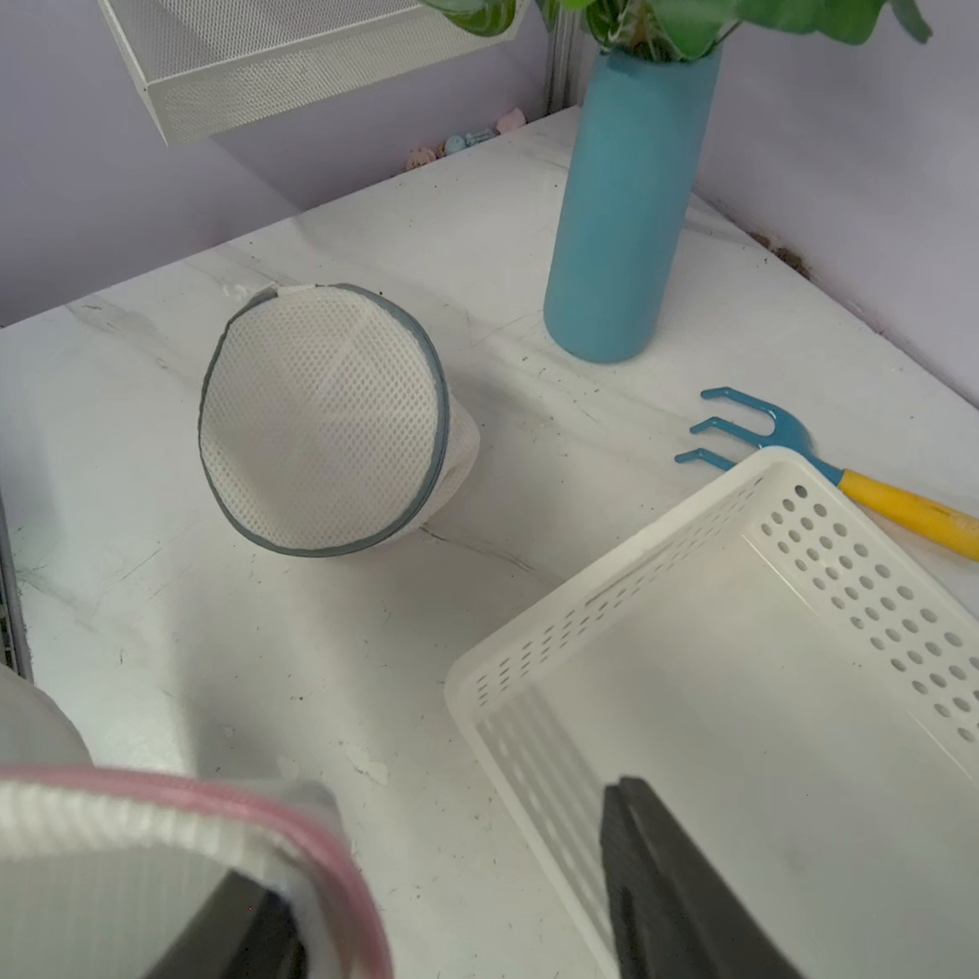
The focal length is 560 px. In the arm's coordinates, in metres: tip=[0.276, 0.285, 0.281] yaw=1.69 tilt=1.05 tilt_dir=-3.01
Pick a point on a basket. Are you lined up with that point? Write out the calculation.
Basket: at (942, 842)
Where the gripper would land if lowered straight down: (472, 871)
Offset right in the picture: about 0.263 m
Offset up in the picture: about 0.016 m
Picture right, in the arm's axes = (cos(yaw), sin(yaw)) = (cos(1.69), sin(1.69)) = (-0.119, 0.993)
Picture up, in the arm's axes = (-sin(yaw), cos(yaw)) = (-0.993, -0.119)
Move = offset right * picture right + offset up * picture up = 0.263 * (-0.119, 0.993) + 0.016 * (-0.993, -0.119) = (-0.047, 0.259) m
New position = tip + move = (0.276, 0.285) + (-0.047, 0.259) = (0.229, 0.544) m
Distance to move = sqrt((-0.047)^2 + 0.259^2) = 0.263 m
Lined up (within 0.02 m)? 0.263 >= 0.02, so no
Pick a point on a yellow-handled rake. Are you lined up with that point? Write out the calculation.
Yellow-handled rake: at (959, 532)
Where the gripper would land if lowered straight down: (472, 871)
Offset right in the picture: about 0.330 m
Offset up in the picture: about 0.186 m
Picture right, in the arm's axes = (cos(yaw), sin(yaw)) = (cos(1.69), sin(1.69)) = (-0.119, 0.993)
Picture up, in the arm's axes = (-sin(yaw), cos(yaw)) = (-0.993, -0.119)
Move = offset right * picture right + offset up * picture up = 0.330 * (-0.119, 0.993) + 0.186 * (-0.993, -0.119) = (-0.224, 0.306) m
New position = tip + move = (0.276, 0.285) + (-0.224, 0.306) = (0.052, 0.591) m
Distance to move = sqrt((-0.224)^2 + 0.306^2) = 0.379 m
Lined up (within 0.02 m)? 0.379 >= 0.02, so no
